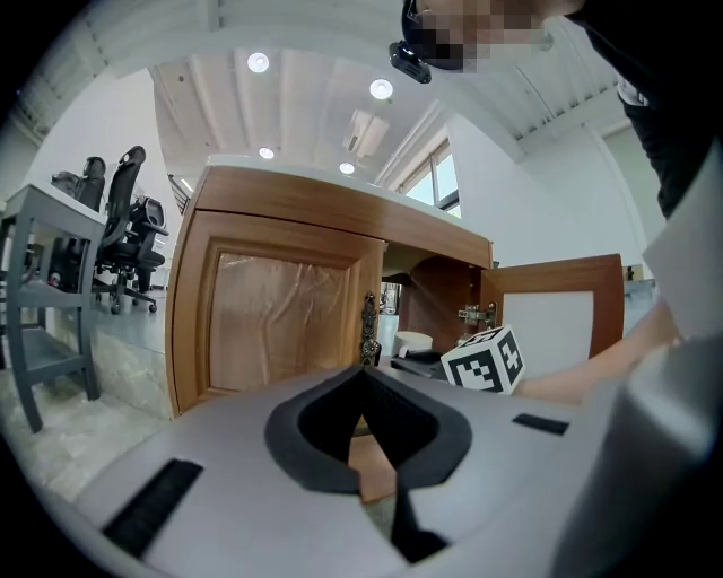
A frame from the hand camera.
Calculate the distance from the spot at (346,304) to the spot at (337,136). (Unit: cm) Answer: 643.7 centimeters
Which is farther out, the spot at (458,183) or the spot at (346,304)? Answer: The spot at (458,183)
What's the spatial distance between the spot at (470,358) and the spot at (253,335), in cm? Answer: 25.3 centimeters
